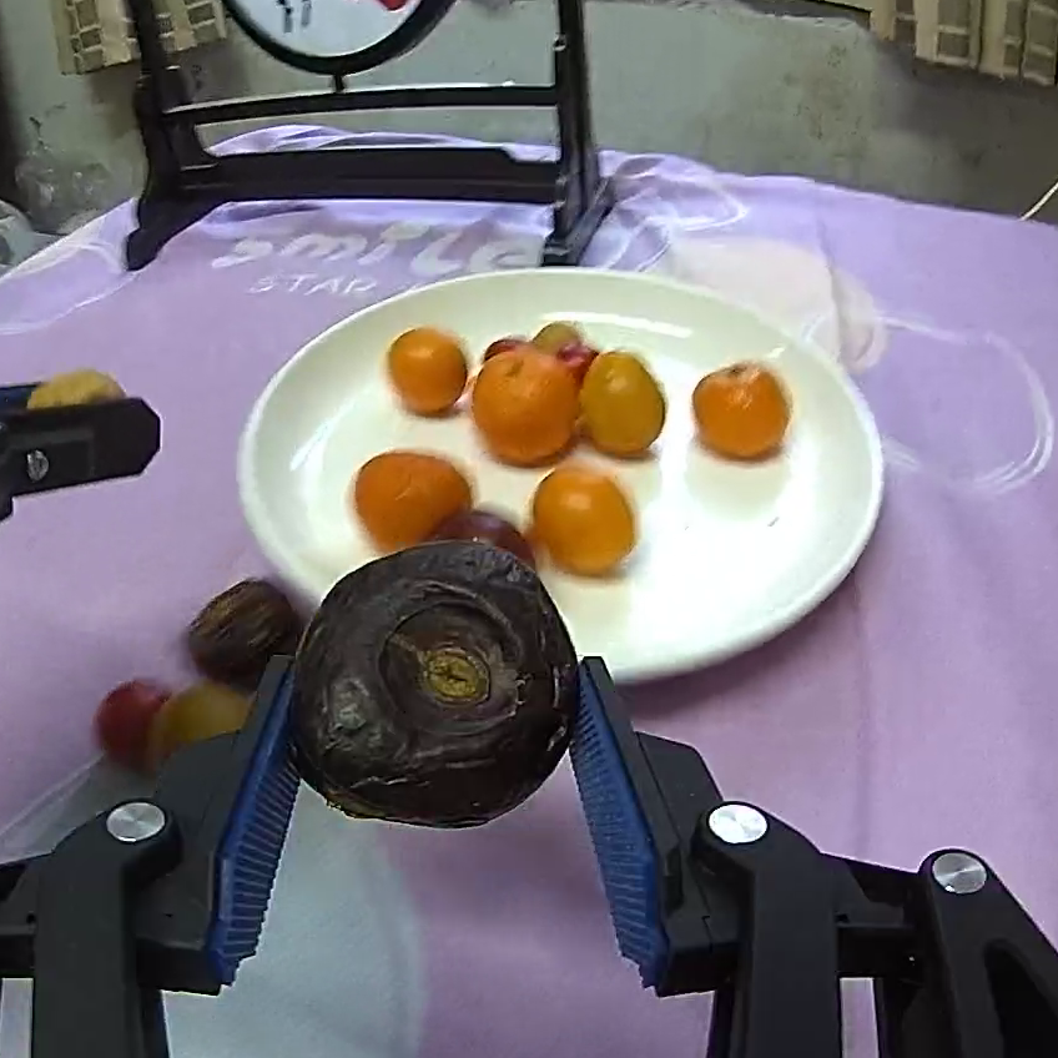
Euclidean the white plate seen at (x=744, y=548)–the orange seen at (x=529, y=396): 4 inches
